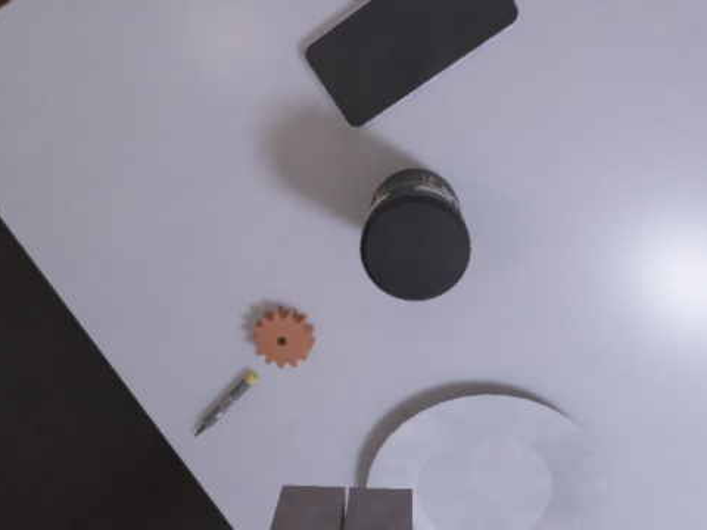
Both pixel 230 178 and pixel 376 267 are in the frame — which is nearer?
pixel 376 267

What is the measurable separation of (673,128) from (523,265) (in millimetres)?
159

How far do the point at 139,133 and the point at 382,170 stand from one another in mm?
200

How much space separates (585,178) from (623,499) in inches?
12.99

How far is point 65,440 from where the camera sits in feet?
2.349

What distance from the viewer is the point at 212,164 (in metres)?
0.484

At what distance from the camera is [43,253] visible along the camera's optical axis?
20.73 inches

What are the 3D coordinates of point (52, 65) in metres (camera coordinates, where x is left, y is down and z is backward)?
(0.236, -0.157, -0.471)

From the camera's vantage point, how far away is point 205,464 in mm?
587

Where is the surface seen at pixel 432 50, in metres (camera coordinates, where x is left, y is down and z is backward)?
(-0.060, -0.161, -0.430)

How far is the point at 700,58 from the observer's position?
41.9cm

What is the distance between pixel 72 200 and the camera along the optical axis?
50.7cm

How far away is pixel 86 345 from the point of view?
817 mm

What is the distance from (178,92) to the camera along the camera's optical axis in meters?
0.468

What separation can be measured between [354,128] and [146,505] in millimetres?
604
